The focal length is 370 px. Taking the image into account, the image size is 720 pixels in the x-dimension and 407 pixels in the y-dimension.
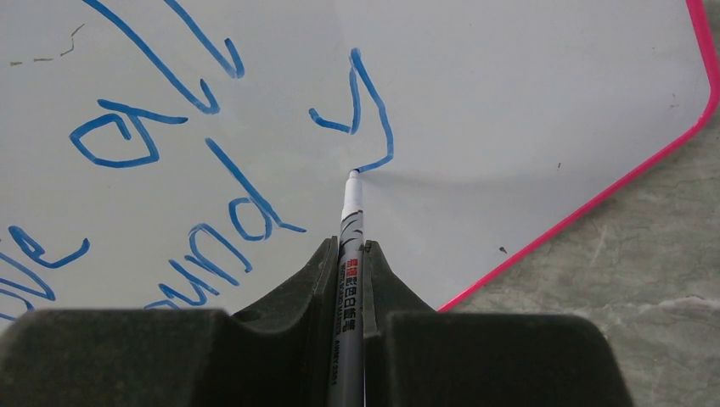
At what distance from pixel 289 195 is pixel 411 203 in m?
0.067

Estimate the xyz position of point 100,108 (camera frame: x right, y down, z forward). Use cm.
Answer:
(-10.9, -3.8, 14.9)

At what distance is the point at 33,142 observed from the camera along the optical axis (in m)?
0.154

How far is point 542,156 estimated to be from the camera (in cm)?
19.5

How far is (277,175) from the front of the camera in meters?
0.177

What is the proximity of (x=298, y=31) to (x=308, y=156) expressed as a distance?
0.054 meters

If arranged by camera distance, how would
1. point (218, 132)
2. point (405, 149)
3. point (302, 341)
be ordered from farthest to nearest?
point (405, 149), point (218, 132), point (302, 341)

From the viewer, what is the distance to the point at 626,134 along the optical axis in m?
0.190

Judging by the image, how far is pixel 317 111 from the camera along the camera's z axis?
0.531ft

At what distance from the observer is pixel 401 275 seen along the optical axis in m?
0.232

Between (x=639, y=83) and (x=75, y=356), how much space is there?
0.222 meters

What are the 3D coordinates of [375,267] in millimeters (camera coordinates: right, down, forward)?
(3, 19, 109)

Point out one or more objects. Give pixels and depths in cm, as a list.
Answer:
- marker (350,220): 14.4 cm

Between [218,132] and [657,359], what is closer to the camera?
[218,132]

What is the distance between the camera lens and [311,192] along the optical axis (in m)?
0.185

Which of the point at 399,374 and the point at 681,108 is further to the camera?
the point at 681,108

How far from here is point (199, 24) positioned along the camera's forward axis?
5.37 inches

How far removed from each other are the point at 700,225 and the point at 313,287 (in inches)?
9.80
